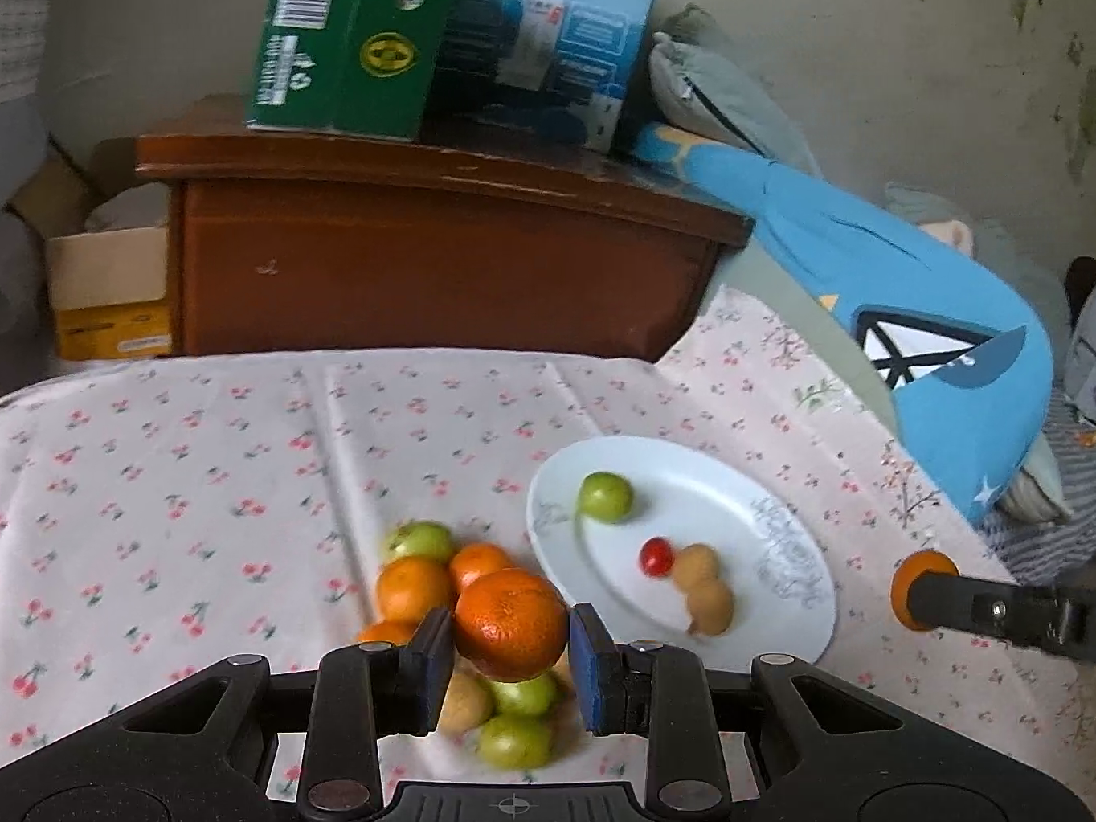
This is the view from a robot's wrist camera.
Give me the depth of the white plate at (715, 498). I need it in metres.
About 0.406 m.

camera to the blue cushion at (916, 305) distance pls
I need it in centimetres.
That's 34.4 cm.

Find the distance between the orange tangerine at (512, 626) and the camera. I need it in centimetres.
Maybe 14.2 cm.

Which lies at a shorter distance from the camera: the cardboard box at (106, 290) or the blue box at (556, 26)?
Should be the cardboard box.

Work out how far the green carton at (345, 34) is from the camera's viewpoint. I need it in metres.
0.283 m or so.

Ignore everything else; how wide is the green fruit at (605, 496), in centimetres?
Just about 3.4 cm.

